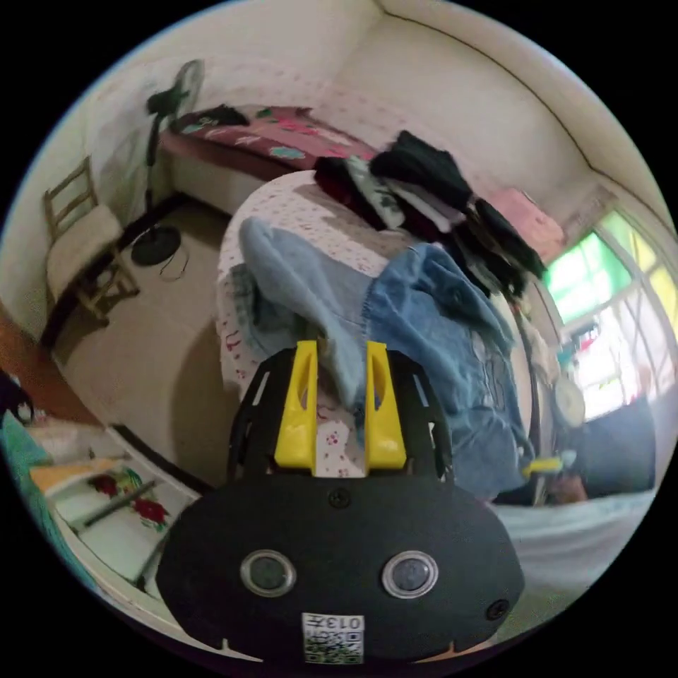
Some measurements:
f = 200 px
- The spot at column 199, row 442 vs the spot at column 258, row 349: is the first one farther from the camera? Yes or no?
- Yes.
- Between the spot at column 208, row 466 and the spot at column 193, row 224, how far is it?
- 157.9 cm.
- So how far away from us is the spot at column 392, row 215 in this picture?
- 44.2 cm.
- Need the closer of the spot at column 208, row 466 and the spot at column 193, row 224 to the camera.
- The spot at column 208, row 466.
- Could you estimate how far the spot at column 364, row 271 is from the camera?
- 39.9 cm.
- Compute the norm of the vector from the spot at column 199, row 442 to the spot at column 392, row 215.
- 119.7 cm.
